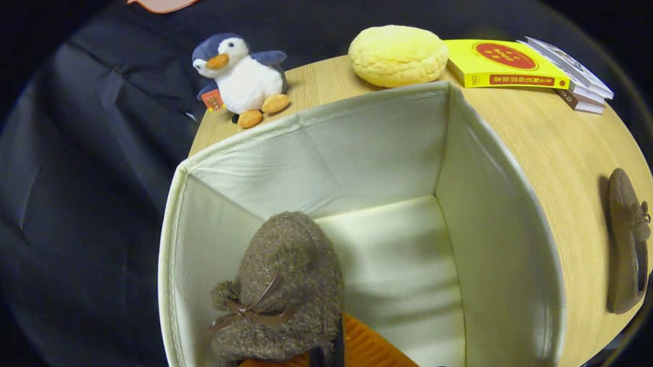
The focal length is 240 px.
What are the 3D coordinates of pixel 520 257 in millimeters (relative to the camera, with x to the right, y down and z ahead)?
(98, 37, 83)

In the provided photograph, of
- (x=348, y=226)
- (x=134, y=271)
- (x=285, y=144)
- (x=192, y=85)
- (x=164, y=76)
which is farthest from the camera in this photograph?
(x=192, y=85)

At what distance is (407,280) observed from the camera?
209 mm

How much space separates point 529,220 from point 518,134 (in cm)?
29.0

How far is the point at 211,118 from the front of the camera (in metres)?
0.51

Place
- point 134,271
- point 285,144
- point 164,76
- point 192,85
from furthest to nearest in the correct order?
1. point 192,85
2. point 164,76
3. point 134,271
4. point 285,144

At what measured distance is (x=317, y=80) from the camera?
1.455 feet

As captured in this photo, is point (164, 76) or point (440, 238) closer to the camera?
point (440, 238)

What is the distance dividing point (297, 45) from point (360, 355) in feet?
2.28

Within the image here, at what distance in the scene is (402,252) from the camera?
22.4 cm

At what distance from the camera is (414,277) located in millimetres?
208

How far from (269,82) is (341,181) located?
30.0cm

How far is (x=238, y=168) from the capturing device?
0.17 meters

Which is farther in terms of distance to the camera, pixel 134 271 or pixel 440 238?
pixel 134 271

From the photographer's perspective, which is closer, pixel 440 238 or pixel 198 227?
pixel 198 227

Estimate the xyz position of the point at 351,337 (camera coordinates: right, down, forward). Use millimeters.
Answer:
(13, 88, 95)

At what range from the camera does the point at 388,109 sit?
0.14 metres

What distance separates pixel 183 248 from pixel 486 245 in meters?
0.21

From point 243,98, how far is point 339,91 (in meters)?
0.17

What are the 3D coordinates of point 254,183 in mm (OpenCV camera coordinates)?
(-60, -1, 193)

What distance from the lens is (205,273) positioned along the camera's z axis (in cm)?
14.9

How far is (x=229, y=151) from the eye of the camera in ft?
0.52

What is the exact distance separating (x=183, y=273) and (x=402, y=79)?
1.249ft
